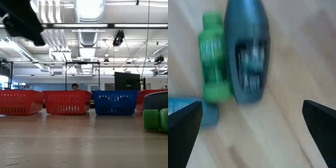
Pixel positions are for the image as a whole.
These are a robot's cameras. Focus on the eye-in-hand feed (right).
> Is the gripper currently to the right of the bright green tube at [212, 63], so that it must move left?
yes
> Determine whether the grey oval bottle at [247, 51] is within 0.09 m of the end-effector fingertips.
yes
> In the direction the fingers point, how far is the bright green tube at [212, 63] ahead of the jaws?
The approach depth from the fingertips to the bright green tube at [212, 63] is about 0.065 m.
